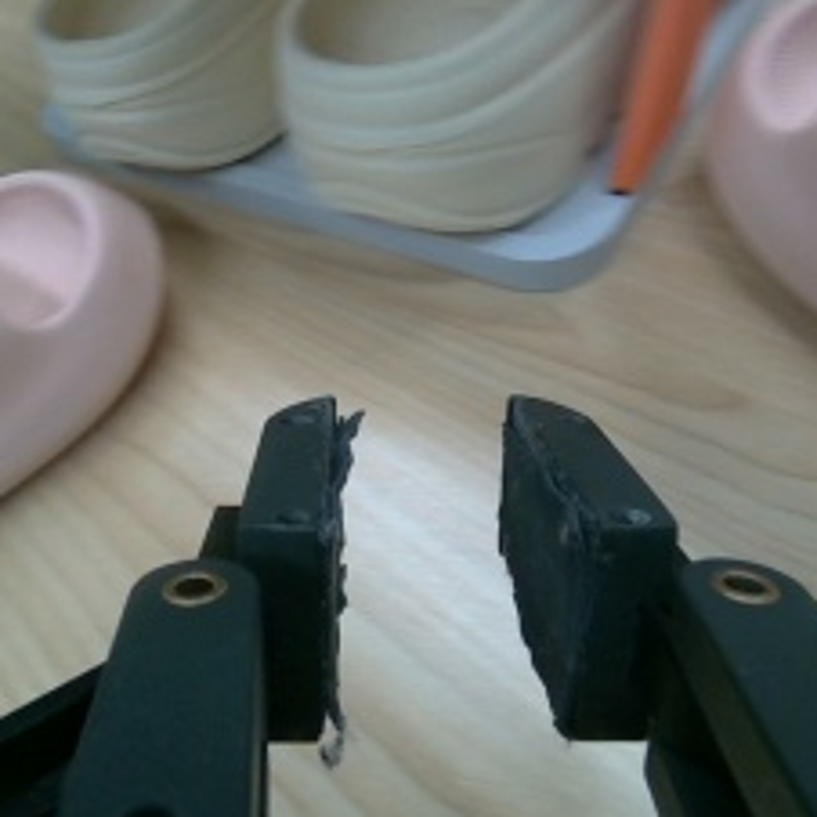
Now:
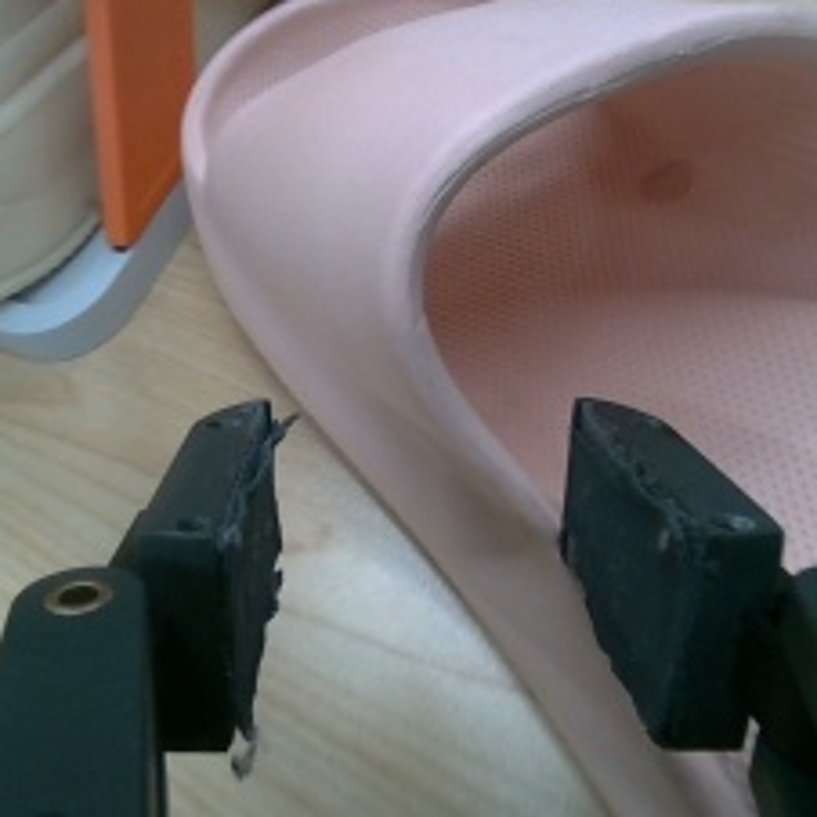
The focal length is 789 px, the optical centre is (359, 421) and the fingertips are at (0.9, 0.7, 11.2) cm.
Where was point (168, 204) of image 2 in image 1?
[658, 158]
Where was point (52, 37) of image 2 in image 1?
out of view
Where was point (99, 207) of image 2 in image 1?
[603, 154]
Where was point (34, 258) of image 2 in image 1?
[541, 193]
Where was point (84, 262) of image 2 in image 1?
[576, 203]
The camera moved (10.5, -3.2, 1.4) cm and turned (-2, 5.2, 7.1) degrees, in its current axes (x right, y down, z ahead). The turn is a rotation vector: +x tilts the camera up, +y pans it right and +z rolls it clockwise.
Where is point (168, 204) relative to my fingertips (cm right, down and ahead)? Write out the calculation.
Same point in image 1: (658, 158)
Lens distortion: small
With the camera's turn undone = (658, 158) rotated by (2, -5.2, -7.1) degrees = (547, 105)
Parallax in x = 547 - 168 = 379 px
Pixels from centre = 547 - 359 = 188 px
Depth = (focal length * move right - pixels from centre * move ahead) / parallax = (789 * 10.5 - 188 * 1.4) / 379 = (8284.5 - 263.2) / 379 = 8021.3 / 379 = 21.2 cm
Right of the camera = (x - centre x) * depth / focal length = (168 - 359) * 21.2 / 789 = -5.1 cm
Down from the camera = (y - centre y) * depth / focal length = (204 - 421) * 21.2 / 789 = -5.8 cm
From the fingertips = (right, down, depth) - fingertips = (-5.1, -5.8, 21.2) - (0.9, 0.7, 11.2) = (-6.0, -6.5, 10.0) cm
Between the fingers? no
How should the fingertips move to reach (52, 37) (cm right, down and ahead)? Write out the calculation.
Same point in image 1: out of view, so can't triangulate
Depth by eye ~ 18.5 cm
Right of the camera = (x - centre x) * depth / focal length = (52 - 359) * 18.5 / 789 = -7.2 cm
Down from the camera = (y - centre y) * depth / focal length = (37 - 421) * 18.5 / 789 = -9.0 cm
From the fingertips = (right, down, depth) - fingertips = (-7.2, -9.0, 18.5) - (0.9, 0.7, 11.2) = (-8.1, -9.7, 7.3) cm
Between the fingers? no
